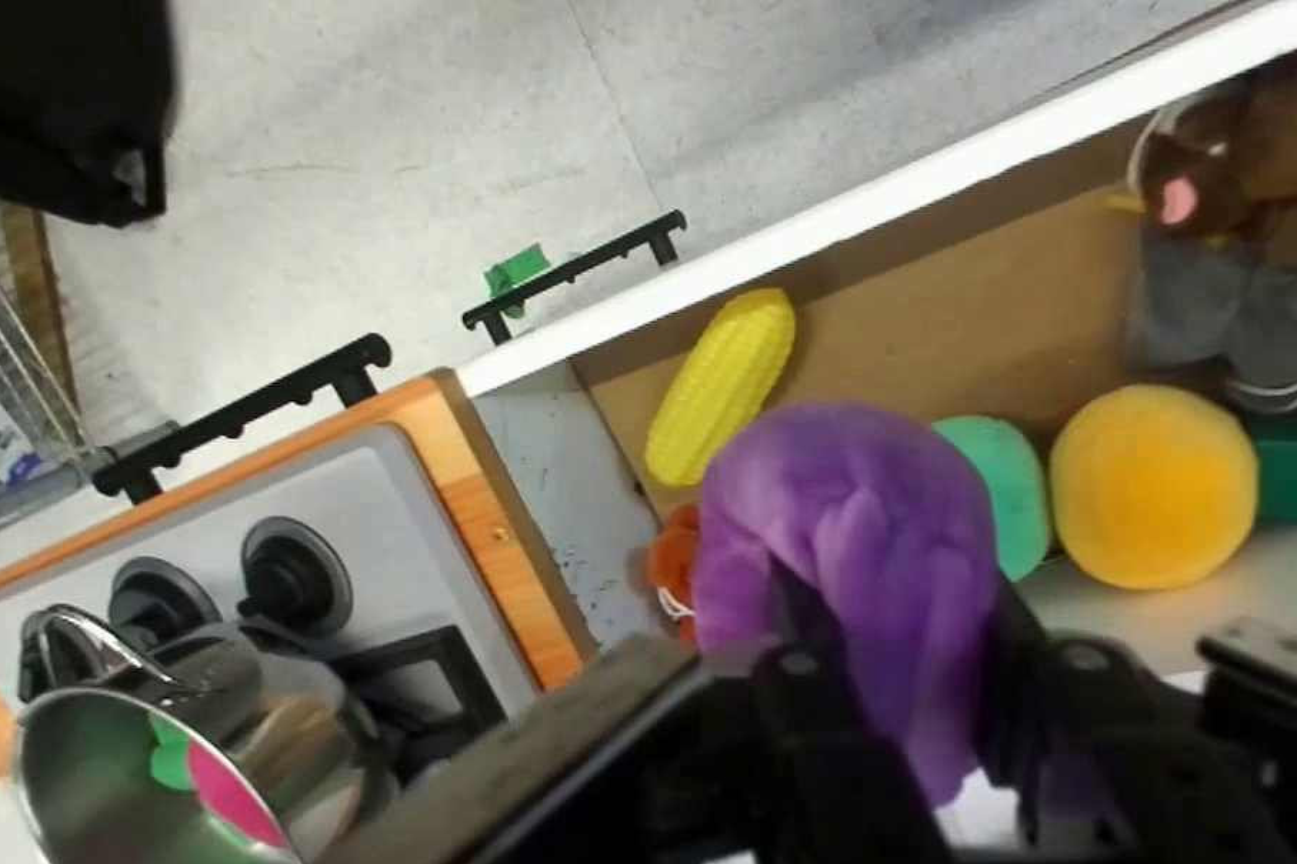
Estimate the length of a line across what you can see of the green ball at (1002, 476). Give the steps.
Physical size ≈ 6.1 cm
Edges: (973, 416), (1042, 560)
Size in the image = √((1042 − 973)² + (560 − 416)²) = 160 px
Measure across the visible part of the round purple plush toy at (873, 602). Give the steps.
Physical size ≈ 4.4 cm
Edges: (692, 580), (988, 616)
Size in the image = √((988 − 692)² + (616 − 580)²) = 298 px
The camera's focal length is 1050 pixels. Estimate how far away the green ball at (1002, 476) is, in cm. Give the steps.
Distance from the camera = focal length × physical size / size in the image = 1050 × 6.1 / 160 = 40.0 cm
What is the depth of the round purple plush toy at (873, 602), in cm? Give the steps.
Distance from the camera = focal length × physical size / size in the image = 1050 × 4.4 / 298 = 15.5 cm
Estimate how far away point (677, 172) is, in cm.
93.3
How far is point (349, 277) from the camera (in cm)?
108.4
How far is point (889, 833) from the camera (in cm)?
8.9
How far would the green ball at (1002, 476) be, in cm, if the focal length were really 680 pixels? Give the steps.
Distance from the camera = focal length × physical size / size in the image = 680 × 6.1 / 160 = 25.9 cm
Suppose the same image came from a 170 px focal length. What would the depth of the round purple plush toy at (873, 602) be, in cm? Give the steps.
Distance from the camera = focal length × physical size / size in the image = 170 × 4.4 / 298 = 2.5 cm
